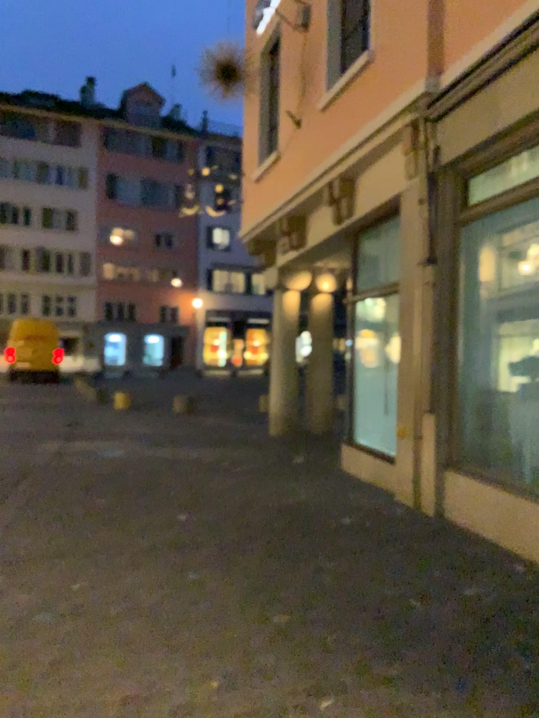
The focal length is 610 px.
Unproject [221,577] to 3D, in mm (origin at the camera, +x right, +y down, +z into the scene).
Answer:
(-276, 1343, 3596)

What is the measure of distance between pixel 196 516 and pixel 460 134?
143 inches

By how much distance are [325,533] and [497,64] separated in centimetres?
348

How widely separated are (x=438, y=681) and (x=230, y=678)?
0.84 meters

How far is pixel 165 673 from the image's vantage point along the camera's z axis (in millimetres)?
2510

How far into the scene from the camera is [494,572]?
3633 mm

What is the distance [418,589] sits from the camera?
3.38 m

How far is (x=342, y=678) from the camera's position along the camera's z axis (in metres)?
2.46

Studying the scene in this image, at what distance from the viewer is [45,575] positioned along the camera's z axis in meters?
3.66

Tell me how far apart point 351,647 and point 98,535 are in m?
2.36

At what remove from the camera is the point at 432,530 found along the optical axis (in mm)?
4570

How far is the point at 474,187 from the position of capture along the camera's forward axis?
4734mm

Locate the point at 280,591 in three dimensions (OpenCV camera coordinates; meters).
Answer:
(0.07, 1.34, 3.38)

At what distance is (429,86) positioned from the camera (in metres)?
4.86

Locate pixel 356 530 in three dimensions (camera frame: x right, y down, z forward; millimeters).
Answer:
(663, 1346, 4566)

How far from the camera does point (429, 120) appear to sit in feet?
16.4

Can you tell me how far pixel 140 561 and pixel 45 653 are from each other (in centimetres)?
120

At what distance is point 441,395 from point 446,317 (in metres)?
0.64
